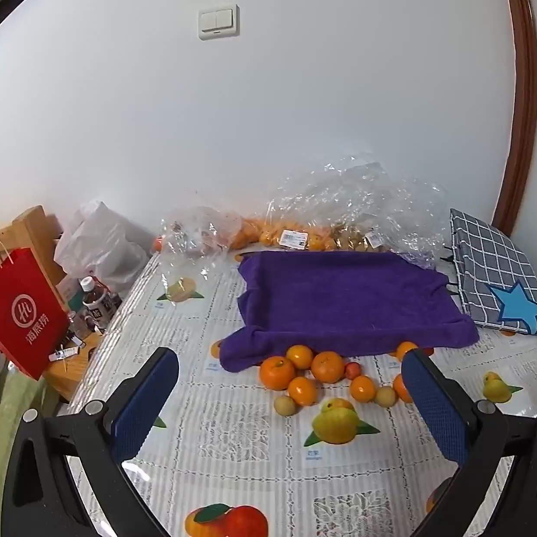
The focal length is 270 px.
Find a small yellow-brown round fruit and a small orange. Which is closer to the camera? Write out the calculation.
Small yellow-brown round fruit: at (284, 404), depth ~ 27.2 cm
Small orange: at (327, 367), depth ~ 30.5 cm
Comparison: 27.2 < 30.5
Answer: small yellow-brown round fruit
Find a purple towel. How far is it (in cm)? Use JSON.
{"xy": [351, 304], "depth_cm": 43.1}
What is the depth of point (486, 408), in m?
0.060
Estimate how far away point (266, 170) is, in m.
0.592
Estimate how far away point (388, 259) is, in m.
0.507
